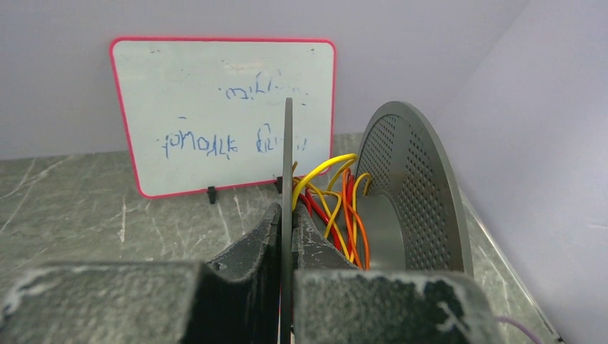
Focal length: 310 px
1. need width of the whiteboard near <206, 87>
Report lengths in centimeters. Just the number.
29.7
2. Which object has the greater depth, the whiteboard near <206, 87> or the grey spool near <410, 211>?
whiteboard
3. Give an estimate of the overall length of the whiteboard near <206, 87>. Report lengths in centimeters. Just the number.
41.6
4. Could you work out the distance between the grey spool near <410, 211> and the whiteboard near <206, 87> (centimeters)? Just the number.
52.0
